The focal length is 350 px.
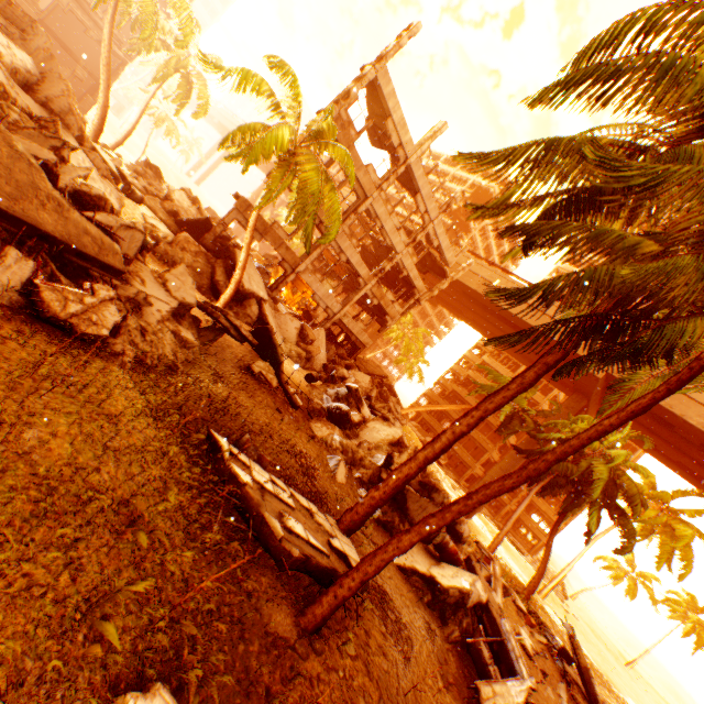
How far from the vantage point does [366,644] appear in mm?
5930

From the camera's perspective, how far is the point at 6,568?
2.57 meters

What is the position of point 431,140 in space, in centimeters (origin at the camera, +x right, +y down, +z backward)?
(463, -1230, -2045)

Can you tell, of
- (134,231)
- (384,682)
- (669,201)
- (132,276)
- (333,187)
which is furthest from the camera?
(333,187)

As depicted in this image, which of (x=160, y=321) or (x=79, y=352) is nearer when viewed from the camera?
(x=79, y=352)

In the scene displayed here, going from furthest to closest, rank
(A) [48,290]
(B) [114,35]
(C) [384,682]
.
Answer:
(B) [114,35] → (C) [384,682] → (A) [48,290]

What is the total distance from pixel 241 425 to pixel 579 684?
2088cm

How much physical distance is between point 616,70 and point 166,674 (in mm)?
9003

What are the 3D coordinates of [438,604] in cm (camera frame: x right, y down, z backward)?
(226, 659, -920)

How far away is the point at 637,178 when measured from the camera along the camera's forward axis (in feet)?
12.8

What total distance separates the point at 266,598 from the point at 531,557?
53581mm

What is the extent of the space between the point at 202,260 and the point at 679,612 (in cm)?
6273

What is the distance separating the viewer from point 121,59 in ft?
97.1

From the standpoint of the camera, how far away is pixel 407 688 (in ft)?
20.1

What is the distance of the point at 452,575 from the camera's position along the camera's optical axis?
9.73m

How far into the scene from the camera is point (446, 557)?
34.6 ft

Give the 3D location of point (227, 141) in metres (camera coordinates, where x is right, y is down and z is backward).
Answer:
(-4.21, -7.11, -11.88)

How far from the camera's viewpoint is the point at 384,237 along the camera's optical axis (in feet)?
75.5

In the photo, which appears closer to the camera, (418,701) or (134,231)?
(418,701)

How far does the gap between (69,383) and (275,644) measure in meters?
4.31

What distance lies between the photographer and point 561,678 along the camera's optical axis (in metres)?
14.4

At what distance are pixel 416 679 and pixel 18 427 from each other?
7618 millimetres

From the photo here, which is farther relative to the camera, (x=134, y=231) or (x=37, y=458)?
(x=134, y=231)
